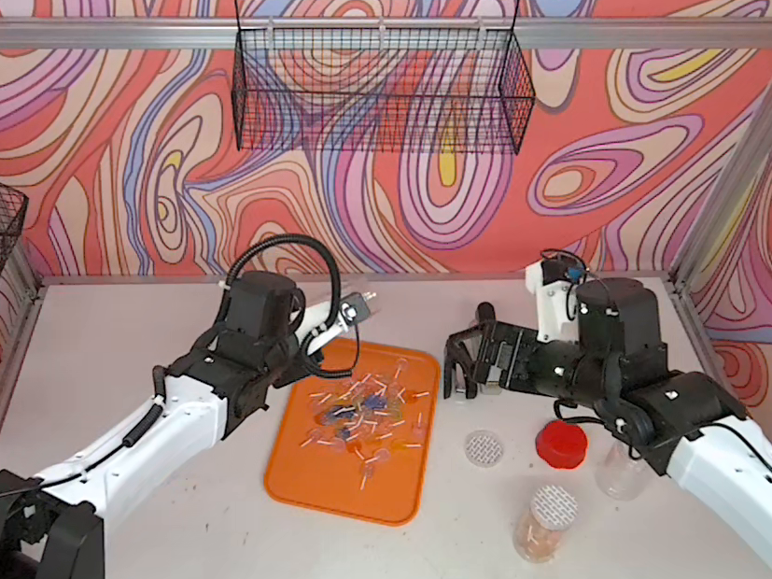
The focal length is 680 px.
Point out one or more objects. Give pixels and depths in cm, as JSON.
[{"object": "black stapler", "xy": [454, 385], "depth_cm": 105.8}, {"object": "aluminium frame corner post", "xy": [759, 133], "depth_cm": 102.1}]
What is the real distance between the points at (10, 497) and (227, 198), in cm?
75.9
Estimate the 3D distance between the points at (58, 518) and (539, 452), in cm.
71.8
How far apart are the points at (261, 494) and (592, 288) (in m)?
0.540
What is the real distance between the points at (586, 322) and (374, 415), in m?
0.463
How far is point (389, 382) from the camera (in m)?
1.070
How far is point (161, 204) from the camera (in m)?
1.151
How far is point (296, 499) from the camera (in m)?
0.951
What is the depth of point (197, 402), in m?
0.595
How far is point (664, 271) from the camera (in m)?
1.267
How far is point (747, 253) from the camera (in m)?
1.094
